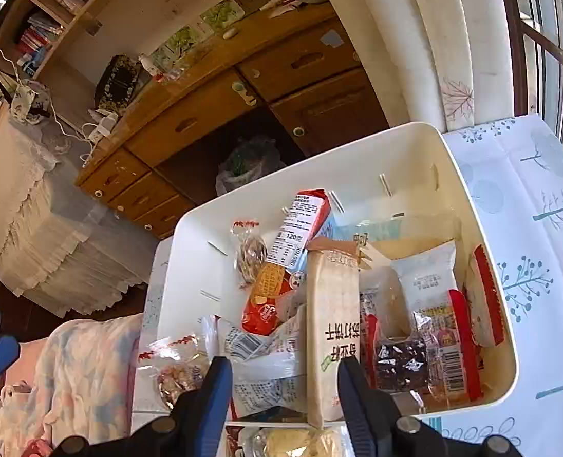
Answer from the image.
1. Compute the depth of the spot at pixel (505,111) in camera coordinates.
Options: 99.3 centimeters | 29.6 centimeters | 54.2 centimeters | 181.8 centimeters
29.6 centimeters
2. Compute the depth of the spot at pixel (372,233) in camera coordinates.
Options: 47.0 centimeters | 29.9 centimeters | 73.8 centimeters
29.9 centimeters
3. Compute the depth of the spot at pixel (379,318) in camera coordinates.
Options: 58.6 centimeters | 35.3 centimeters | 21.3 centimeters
21.3 centimeters
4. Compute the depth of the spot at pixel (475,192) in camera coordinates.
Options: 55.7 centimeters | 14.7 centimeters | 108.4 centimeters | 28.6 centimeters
28.6 centimeters
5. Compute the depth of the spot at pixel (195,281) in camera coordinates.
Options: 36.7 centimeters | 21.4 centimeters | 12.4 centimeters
36.7 centimeters
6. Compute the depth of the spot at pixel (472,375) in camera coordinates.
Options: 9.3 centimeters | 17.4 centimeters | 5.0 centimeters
17.4 centimeters
